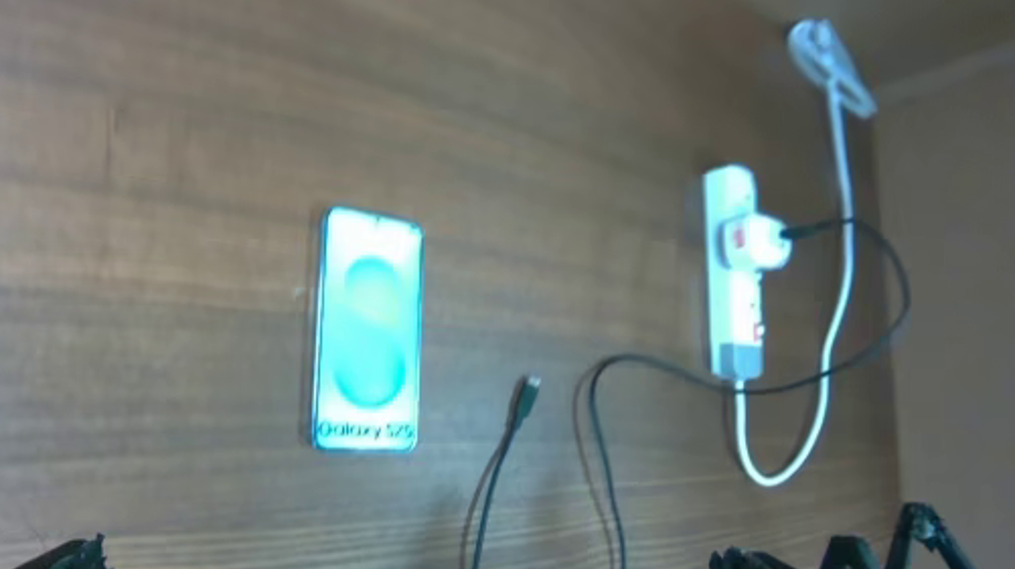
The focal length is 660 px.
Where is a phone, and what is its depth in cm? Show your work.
Location: (369, 260)
Edge pixels: (364, 450), (371, 214)
Apparent size = sqrt((371 - 364)^2 + (450 - 214)^2) = 236 px
Actual size: about 14.5 cm
Depth = focal length * actual size / apparent size = 660 * 14.5 / 236 = 40.6 cm
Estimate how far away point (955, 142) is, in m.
0.806
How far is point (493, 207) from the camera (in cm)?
48.0
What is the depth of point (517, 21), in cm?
51.2
